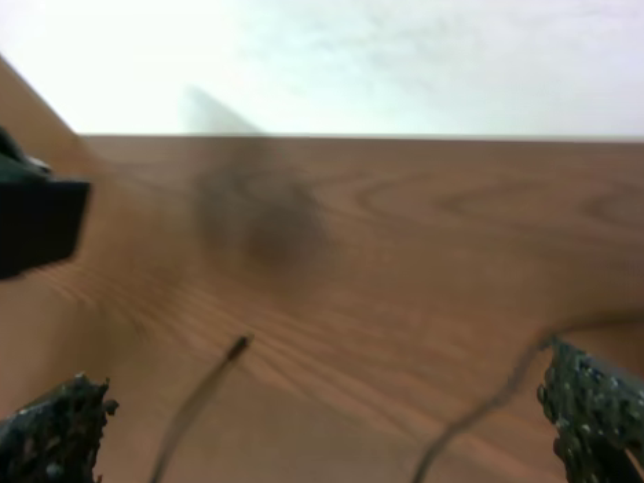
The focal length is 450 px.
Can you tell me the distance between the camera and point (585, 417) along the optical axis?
0.271ft

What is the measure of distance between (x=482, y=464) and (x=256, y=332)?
249mm

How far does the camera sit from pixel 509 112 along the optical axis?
498 mm

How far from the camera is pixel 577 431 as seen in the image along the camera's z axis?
8.6 cm

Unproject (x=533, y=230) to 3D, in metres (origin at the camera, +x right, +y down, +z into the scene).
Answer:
(0.205, -0.011, 0.441)

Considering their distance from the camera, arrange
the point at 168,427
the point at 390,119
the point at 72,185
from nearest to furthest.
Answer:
the point at 72,185, the point at 168,427, the point at 390,119

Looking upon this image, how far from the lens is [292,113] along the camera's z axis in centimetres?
64.6

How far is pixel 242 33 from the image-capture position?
56.7 cm

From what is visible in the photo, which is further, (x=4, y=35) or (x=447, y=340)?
(x=4, y=35)

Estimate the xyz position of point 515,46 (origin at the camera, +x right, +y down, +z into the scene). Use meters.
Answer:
(0.188, -0.190, 0.437)

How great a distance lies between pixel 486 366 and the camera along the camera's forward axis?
1.231ft

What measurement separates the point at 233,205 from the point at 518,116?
38.0cm

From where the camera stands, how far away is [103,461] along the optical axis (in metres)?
0.45

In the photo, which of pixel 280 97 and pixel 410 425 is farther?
pixel 280 97

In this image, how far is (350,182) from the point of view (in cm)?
57.8

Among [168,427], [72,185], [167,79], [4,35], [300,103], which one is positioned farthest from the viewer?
[4,35]

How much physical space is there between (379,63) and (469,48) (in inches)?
4.10

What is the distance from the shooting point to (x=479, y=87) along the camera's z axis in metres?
0.49

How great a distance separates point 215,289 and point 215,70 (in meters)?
0.32

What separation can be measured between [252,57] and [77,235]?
1.148ft

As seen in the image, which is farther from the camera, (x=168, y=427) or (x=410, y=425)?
(x=168, y=427)

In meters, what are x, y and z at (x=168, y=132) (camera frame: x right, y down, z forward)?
(-0.292, -0.207, 0.836)

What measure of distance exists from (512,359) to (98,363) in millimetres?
465
